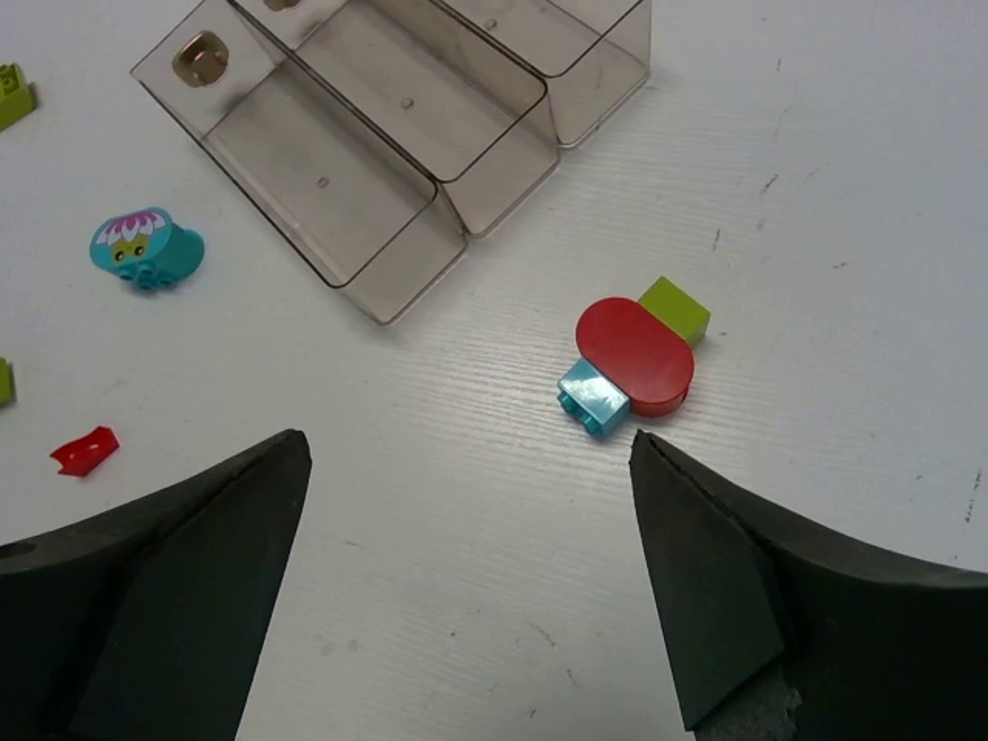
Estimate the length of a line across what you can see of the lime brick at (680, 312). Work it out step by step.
True size ≈ 3.5 cm
Edges: (649, 287), (705, 332)
Size in the image = √((705 - 649)² + (332 - 287)²) = 72 px
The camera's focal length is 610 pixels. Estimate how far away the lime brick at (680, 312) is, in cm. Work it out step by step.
Depth = focal length × true size / size in the image = 610 × 3.5 / 72 = 29.7 cm
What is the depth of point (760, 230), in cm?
33.0
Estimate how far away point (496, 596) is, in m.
0.31
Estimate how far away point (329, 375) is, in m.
0.37
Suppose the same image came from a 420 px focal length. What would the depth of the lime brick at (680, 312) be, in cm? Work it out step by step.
Depth = focal length × true size / size in the image = 420 × 3.5 / 72 = 20.4 cm
